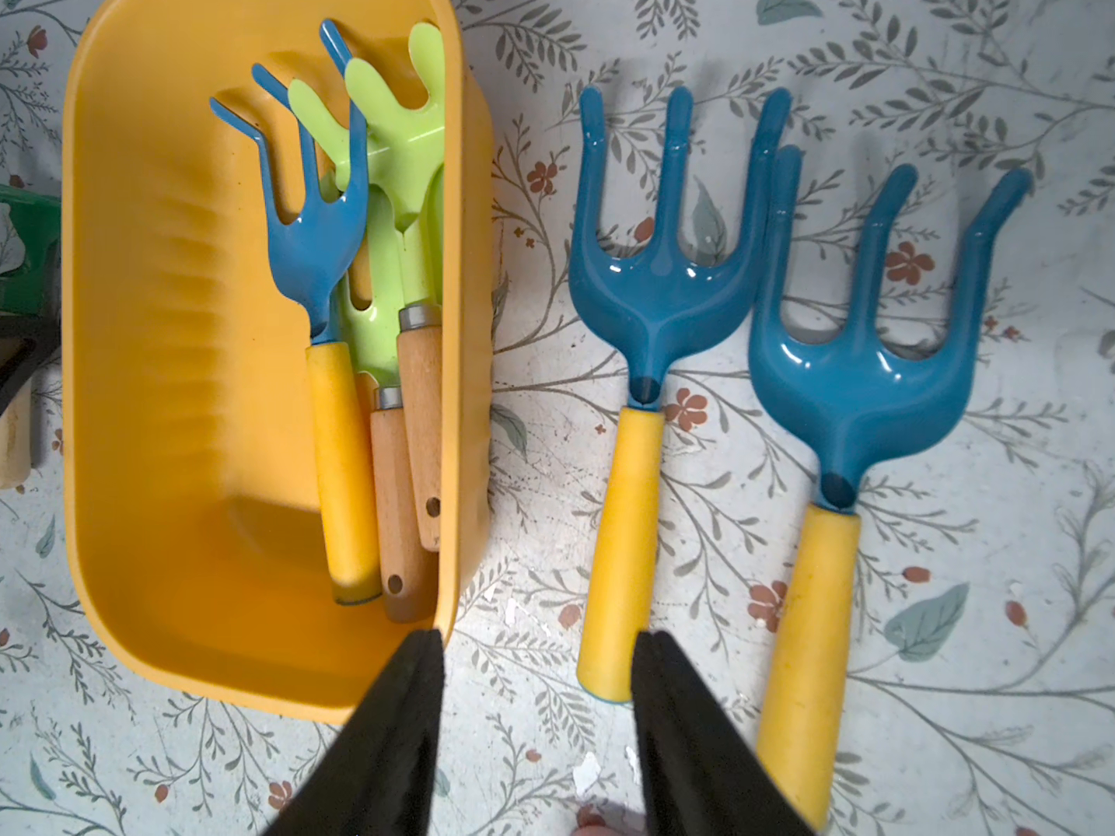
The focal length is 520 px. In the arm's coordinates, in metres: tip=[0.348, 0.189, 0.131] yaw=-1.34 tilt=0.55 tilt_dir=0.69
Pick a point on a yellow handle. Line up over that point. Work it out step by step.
Yellow handle: pixel (620, 597)
Going straight down, the gripper lands at: (622, 512)
Gap right in the picture ~ -0.001 m
Gap up in the picture ~ -0.030 m
Picture right, in the arm's axes = (cos(yaw), sin(yaw)) = (cos(-1.34), sin(-1.34)) = (0.229, -0.973)
Picture up, in the arm's axes = (-sin(yaw), cos(yaw)) = (0.973, 0.229)
Move = gap right * picture right + gap up * picture up = -0.001 * (0.229, -0.973) + (-0.030) * (0.973, 0.229) = (-0.029, -0.006) m
New position = tip + move = (0.348, 0.189) + (-0.029, -0.006) = (0.319, 0.183) m
Length of the move = sqrt((-0.029)**2 + (-0.006)**2) = 0.030 m
Lined up before the move (within 0.02 m)? 0.030 >= 0.02, so no
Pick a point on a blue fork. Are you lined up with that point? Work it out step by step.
Blue fork: pixel (661, 306)
Going straight down, the gripper lands at: (622, 512)
Gap right in the picture ~ 0.015 m
Gap up in the picture ~ 0.073 m
Picture right, in the arm's axes = (cos(yaw), sin(yaw)) = (cos(-1.34), sin(-1.34)) = (0.229, -0.973)
Picture up, in the arm's axes = (-sin(yaw), cos(yaw)) = (0.973, 0.229)
Move = gap right * picture right + gap up * picture up = 0.015 * (0.229, -0.973) + 0.073 * (0.973, 0.229) = (0.074, 0.002) m
New position = tip + move = (0.348, 0.189) + (0.074, 0.002) = (0.422, 0.191) m
Length of the move = sqrt(0.074**2 + 0.002**2) = 0.074 m
Lined up (within 0.02 m)? 0.074 >= 0.02, so no
